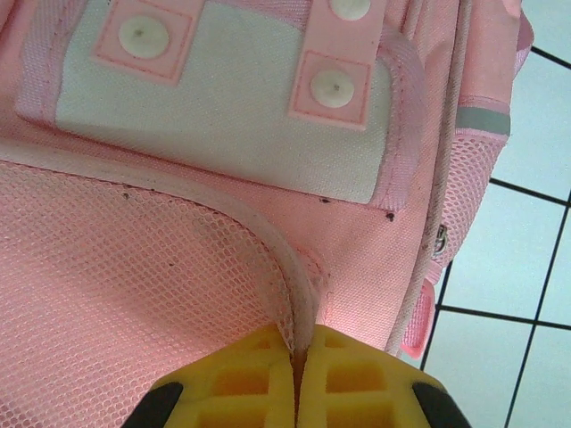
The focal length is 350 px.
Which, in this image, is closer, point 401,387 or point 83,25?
point 401,387

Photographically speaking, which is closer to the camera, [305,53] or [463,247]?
[305,53]

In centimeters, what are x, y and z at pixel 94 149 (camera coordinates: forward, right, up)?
(10.0, -5.4, 1.9)

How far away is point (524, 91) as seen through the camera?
0.257 meters

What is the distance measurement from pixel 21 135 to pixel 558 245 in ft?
1.164

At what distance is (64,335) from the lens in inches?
3.51

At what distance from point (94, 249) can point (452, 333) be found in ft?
0.863

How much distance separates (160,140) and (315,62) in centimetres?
5.1

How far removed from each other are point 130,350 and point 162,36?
8.6 centimetres

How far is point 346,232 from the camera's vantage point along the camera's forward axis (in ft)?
0.365

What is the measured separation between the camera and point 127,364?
0.295ft

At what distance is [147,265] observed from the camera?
8.9cm

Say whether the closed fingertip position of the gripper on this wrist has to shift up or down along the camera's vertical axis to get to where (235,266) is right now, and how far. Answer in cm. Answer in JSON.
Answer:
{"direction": "up", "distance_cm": 2.2}

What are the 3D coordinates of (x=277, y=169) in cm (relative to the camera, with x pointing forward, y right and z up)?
(10.6, -0.2, 1.4)

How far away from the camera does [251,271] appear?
0.086 metres

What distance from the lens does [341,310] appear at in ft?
0.370

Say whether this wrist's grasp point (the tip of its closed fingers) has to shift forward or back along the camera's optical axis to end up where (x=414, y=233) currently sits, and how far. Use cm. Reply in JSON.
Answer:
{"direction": "forward", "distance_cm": 2.2}

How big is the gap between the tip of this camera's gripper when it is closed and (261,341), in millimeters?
16

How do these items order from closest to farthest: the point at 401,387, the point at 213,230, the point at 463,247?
1. the point at 401,387
2. the point at 213,230
3. the point at 463,247

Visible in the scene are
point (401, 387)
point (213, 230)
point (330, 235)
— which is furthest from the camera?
point (330, 235)

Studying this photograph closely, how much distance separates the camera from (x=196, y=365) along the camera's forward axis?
0.070 m

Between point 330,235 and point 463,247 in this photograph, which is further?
point 463,247

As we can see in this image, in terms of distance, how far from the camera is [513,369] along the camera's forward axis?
28.9 centimetres

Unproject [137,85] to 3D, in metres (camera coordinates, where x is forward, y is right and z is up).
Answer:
(0.098, -0.041, 0.037)

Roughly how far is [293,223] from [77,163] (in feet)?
0.197

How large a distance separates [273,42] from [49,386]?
0.112 m

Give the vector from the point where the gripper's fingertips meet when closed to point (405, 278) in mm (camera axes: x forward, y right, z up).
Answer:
(22, 39, 14)
